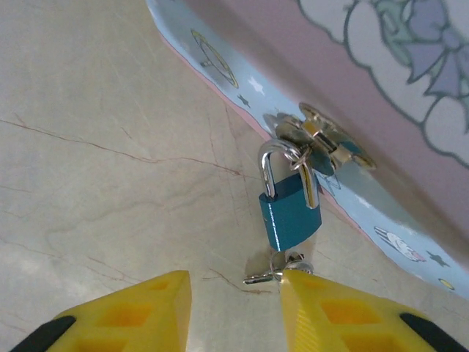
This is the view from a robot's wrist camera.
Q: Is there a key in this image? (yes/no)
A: Yes.
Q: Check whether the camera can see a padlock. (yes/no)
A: Yes.
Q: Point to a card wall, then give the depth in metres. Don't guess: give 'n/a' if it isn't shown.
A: n/a
